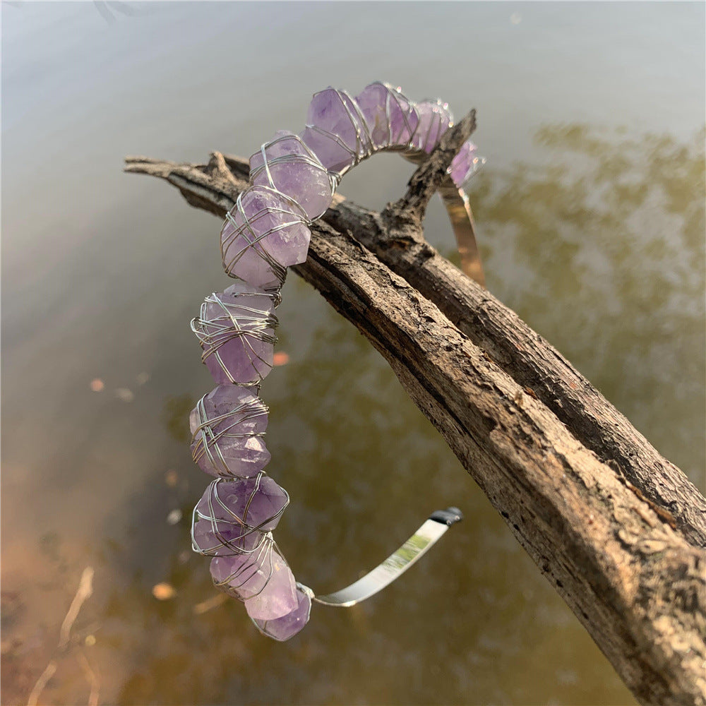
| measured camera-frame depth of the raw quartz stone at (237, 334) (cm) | 13.5 |
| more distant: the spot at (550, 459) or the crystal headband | crystal headband |
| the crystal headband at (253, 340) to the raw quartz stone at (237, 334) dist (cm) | 0.4 |
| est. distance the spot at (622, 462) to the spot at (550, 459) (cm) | 2.6 |
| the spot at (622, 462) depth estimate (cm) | 12.1 |
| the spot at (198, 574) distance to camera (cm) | 20.3 |
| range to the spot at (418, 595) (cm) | 19.3 |
